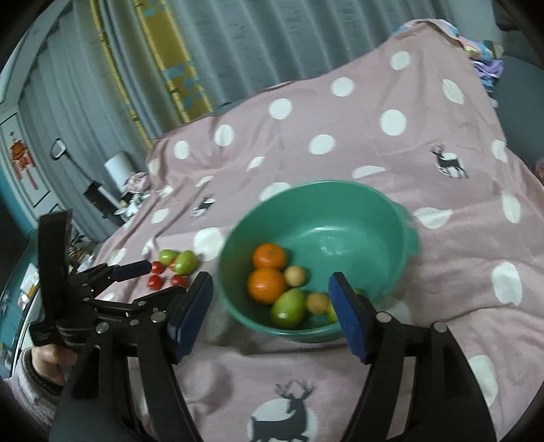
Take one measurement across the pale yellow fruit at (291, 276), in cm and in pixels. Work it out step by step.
Actual span: about 2.6 cm
Opposite edges: (284, 276), (306, 276)
Apparent span = 306 - 284 = 22 px
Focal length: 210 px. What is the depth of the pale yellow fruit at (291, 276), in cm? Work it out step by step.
Depth = focal length * actual span / apparent span = 210 * 2.6 / 22 = 24.8 cm
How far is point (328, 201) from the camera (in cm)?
28.0
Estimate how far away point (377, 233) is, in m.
0.234
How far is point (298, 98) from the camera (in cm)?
53.8
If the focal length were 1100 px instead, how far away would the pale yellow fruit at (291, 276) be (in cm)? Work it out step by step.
Depth = focal length * actual span / apparent span = 1100 * 2.6 / 22 = 130.0 cm
